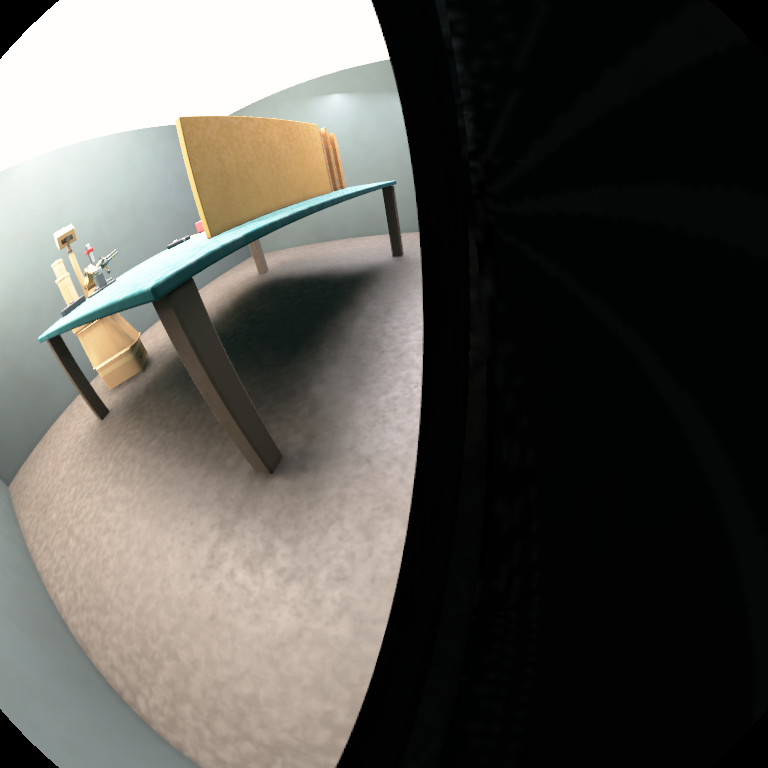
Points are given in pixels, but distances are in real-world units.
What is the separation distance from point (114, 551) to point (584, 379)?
1.58 metres

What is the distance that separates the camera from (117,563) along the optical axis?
73.6cm

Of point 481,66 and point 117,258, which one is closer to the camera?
point 481,66

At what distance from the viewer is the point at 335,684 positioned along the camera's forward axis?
0.48 m

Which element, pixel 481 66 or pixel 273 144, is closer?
pixel 481 66

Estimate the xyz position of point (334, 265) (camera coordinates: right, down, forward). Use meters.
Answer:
(-0.518, -1.240, 2.980)

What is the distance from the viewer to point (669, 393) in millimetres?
74

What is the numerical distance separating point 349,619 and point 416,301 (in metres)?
1.82

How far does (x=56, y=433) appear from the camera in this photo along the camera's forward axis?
151.5 cm

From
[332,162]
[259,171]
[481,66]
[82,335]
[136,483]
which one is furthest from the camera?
[332,162]

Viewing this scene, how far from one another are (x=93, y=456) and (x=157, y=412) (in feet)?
1.92

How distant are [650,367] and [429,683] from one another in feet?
2.69

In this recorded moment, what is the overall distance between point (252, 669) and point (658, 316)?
3.357 feet

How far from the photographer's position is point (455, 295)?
2.33 inches

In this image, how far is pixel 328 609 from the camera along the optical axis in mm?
658

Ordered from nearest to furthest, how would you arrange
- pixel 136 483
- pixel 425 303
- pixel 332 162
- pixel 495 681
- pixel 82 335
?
1. pixel 425 303
2. pixel 495 681
3. pixel 136 483
4. pixel 82 335
5. pixel 332 162

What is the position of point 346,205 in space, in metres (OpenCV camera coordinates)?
(-0.519, -2.470, 3.678)

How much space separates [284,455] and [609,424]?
1.14 m

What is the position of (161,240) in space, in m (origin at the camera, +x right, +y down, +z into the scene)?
(-2.771, -1.787, 2.765)

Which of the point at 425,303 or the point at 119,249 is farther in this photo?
the point at 119,249

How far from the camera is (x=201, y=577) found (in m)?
0.73

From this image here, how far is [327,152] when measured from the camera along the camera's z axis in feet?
6.75

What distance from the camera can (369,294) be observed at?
219.5 centimetres
